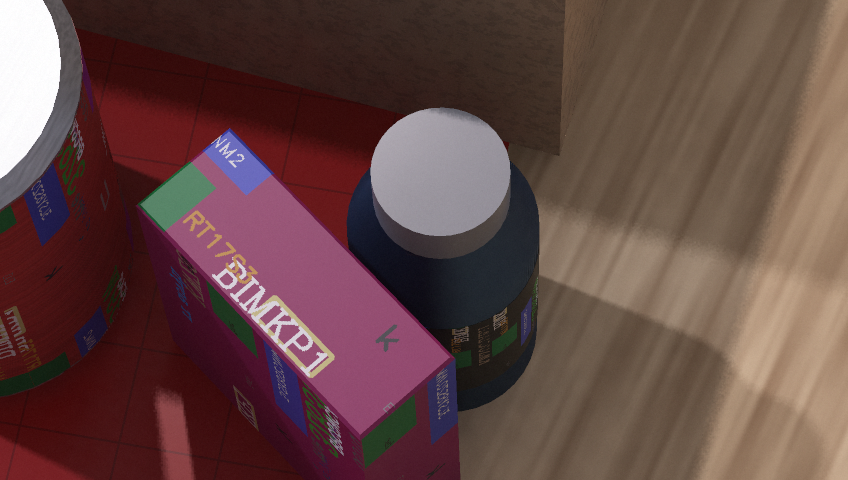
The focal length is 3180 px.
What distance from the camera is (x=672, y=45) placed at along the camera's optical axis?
797mm

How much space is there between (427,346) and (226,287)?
0.149 feet

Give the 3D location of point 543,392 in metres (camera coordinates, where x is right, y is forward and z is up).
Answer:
(0.029, 0.763, -0.037)

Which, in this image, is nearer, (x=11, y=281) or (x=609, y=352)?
(x=11, y=281)

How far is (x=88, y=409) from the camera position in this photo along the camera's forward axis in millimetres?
764

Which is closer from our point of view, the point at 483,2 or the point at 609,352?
the point at 483,2

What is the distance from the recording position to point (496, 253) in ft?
2.275

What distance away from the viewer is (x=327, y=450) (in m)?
0.706

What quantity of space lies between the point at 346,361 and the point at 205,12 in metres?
0.130

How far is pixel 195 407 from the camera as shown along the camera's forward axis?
30.06 inches

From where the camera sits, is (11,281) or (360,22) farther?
(360,22)

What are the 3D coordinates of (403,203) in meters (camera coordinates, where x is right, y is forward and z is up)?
(-0.004, 0.678, 0.008)

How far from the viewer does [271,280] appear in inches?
26.90

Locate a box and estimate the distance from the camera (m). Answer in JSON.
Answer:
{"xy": [297, 325], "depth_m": 0.679}

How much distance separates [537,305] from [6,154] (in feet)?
0.472

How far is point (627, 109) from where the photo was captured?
2.594 feet

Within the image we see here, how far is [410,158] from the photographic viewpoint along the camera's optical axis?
2.238 ft

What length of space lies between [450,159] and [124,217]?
0.352 ft
